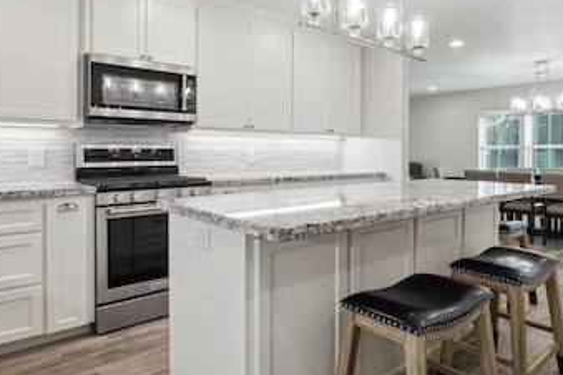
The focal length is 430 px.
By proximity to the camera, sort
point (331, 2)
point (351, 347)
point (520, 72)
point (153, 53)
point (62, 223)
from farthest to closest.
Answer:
point (520, 72) > point (153, 53) > point (62, 223) > point (331, 2) > point (351, 347)

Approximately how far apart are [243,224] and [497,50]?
4900 millimetres

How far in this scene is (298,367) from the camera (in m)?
1.61

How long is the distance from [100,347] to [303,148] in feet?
8.92

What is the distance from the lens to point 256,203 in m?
1.78

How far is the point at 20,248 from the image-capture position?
2.62 m

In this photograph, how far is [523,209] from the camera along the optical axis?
5.31m

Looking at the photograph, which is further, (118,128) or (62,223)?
(118,128)

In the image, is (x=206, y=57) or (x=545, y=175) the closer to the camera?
(x=206, y=57)

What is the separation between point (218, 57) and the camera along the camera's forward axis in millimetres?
3637

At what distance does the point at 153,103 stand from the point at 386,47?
5.84 feet

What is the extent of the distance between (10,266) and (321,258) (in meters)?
1.93

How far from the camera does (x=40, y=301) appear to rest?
2.70 m

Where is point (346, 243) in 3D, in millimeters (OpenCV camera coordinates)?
(263, 210, 1695)

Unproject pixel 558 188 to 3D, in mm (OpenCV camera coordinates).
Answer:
(3288, -2, 4794)

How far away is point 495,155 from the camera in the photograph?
8.17 meters

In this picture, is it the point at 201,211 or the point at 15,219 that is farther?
the point at 15,219

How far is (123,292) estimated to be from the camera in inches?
116

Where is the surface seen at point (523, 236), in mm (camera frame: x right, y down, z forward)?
(1901, 371, 3224)

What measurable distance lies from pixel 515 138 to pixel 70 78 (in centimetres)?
768

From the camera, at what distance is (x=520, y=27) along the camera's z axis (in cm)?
401

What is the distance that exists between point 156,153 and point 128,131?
0.87 feet

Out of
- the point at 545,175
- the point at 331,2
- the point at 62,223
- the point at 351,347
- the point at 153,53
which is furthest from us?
the point at 545,175
